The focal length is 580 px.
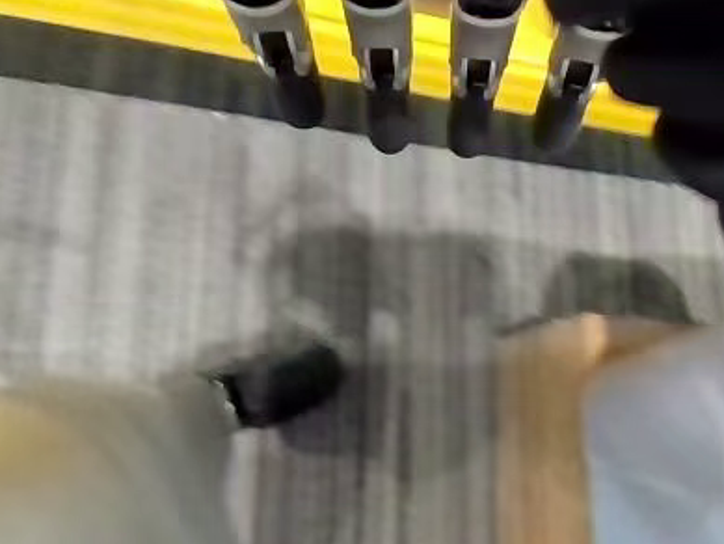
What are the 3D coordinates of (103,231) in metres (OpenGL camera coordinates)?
(-0.251, 0.038, -0.597)

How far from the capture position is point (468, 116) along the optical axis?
0.17 m

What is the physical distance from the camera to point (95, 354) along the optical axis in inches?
22.54

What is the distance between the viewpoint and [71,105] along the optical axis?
627mm

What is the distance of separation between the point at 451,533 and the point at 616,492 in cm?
19.5

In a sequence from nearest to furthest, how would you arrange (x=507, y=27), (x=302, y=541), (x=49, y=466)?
1. (x=507, y=27)
2. (x=49, y=466)
3. (x=302, y=541)

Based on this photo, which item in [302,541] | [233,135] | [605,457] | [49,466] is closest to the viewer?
[49,466]

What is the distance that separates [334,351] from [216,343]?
11.6 cm

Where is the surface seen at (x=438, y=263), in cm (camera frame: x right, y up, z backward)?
(8.6, 0.9, -61.2)

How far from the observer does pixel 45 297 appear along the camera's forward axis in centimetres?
57.7

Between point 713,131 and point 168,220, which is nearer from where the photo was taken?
point 713,131

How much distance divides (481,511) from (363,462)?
12.6cm

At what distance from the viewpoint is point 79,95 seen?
0.63 m

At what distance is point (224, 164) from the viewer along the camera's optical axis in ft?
2.04

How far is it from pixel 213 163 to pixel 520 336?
0.38 metres

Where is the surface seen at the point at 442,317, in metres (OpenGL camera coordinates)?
(0.088, -0.049, -0.597)

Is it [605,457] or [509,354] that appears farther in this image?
[509,354]

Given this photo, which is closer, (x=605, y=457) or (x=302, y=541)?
(x=605, y=457)

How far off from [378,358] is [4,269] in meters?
0.36

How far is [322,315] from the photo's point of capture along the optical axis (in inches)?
23.34

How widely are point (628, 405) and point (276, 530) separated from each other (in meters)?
0.34

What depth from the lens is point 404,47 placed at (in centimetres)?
15.1

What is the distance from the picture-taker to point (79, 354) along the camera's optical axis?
1.875 ft
